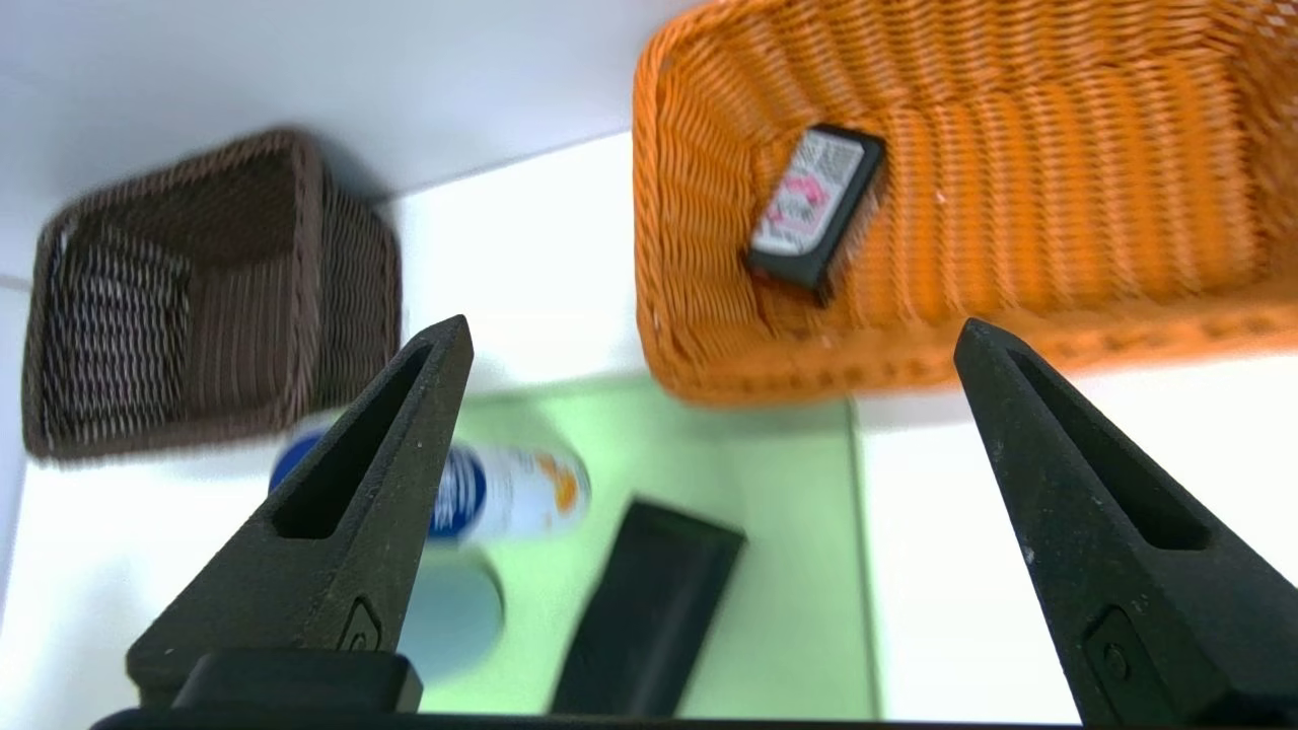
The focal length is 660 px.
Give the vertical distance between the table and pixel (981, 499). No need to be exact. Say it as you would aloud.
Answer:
Zero centimetres.
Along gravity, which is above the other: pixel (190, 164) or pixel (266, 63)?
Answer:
Pixel (266, 63).
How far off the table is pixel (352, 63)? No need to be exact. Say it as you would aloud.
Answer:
Twelve centimetres.
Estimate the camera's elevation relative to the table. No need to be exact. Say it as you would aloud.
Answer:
Thirty-six centimetres.
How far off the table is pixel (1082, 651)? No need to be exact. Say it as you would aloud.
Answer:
Twenty-six centimetres.
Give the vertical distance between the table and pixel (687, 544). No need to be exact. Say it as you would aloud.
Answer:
Four centimetres.
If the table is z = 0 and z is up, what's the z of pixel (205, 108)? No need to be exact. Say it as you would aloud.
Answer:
Thirteen centimetres.
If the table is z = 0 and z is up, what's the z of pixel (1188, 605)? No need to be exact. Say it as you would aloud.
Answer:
Twenty-eight centimetres.
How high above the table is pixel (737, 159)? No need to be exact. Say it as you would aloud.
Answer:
Two centimetres.
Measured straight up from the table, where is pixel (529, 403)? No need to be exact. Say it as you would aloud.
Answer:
Zero centimetres.
